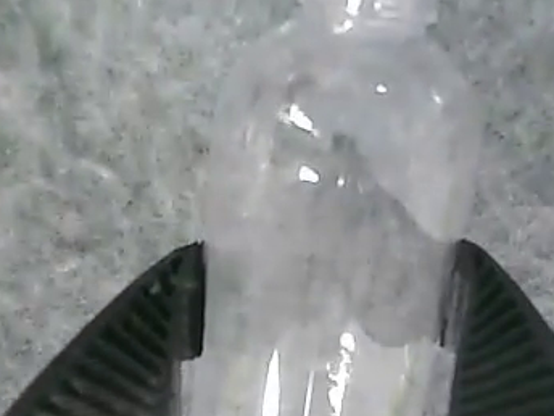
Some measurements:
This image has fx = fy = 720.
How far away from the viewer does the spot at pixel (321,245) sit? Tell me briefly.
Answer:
Looks like 13.1 cm.
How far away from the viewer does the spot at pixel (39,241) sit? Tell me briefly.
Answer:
Looks like 14.6 cm.
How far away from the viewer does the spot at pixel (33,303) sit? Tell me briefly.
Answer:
Looks like 15.2 cm.
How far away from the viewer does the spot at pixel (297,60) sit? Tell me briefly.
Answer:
Looks like 11.8 cm.
